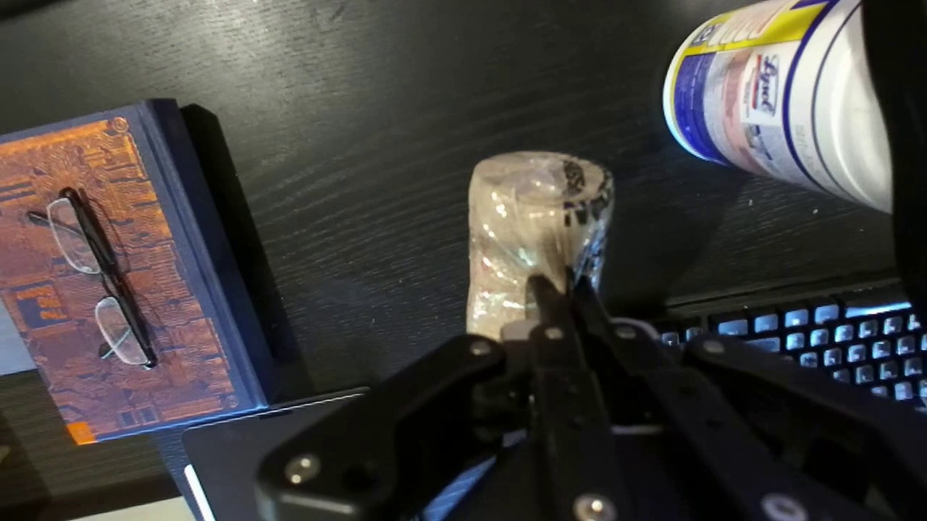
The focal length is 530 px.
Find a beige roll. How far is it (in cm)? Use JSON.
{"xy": [531, 209], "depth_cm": 16.3}
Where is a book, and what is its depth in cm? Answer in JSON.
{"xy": [164, 283], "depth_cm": 37.5}
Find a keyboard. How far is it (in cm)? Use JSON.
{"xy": [818, 340], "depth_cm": 41.7}
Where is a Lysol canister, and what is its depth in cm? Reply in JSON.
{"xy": [775, 100], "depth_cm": 25.2}
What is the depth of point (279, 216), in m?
0.414
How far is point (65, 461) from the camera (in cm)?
114.0
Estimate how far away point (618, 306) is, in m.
0.439
